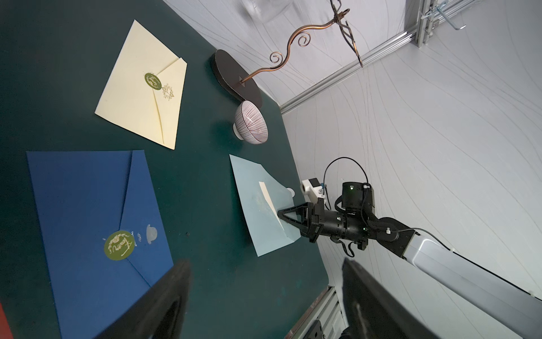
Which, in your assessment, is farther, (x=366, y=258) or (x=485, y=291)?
(x=366, y=258)

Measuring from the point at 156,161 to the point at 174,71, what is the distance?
0.667 ft

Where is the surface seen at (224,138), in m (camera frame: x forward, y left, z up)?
(0.453, 0.104, 0.056)

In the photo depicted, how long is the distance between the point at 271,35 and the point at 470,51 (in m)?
0.627

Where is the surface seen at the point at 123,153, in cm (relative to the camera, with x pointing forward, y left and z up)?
(25.5, 19.5, 1.3)

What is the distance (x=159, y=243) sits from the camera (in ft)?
0.826

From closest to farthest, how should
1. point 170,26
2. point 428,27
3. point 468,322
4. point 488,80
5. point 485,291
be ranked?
point 485,291 < point 170,26 < point 468,322 < point 488,80 < point 428,27

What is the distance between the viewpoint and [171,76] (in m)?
0.378

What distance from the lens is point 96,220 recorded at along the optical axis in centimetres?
20.8

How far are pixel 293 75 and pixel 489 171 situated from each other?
66.0 cm

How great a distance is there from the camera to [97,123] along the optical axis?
24.2 centimetres

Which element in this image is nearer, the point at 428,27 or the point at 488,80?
the point at 488,80

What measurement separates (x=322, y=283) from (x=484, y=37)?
0.873 metres

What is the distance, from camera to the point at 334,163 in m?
0.758

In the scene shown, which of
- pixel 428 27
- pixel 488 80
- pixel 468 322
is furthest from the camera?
pixel 428 27

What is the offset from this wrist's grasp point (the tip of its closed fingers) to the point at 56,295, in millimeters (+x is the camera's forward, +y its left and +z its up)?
(72, 188, -60)

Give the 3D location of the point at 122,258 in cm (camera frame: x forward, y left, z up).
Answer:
(21.5, 16.5, -10.0)

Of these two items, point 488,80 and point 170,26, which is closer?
point 170,26

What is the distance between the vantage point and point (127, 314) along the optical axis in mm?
63

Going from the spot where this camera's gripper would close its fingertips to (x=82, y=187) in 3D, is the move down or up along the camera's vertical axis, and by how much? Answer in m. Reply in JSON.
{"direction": "up", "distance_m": 0.026}

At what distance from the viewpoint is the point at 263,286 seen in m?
0.384

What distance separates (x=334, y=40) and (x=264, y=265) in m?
0.689

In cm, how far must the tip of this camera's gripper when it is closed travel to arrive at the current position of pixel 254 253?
32.7

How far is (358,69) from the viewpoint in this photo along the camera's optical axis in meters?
0.767

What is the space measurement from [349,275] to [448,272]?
1.187ft

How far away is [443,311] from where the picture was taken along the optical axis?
0.520 meters

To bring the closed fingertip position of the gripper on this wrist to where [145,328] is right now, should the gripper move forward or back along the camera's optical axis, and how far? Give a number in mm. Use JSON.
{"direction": "back", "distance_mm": 32}
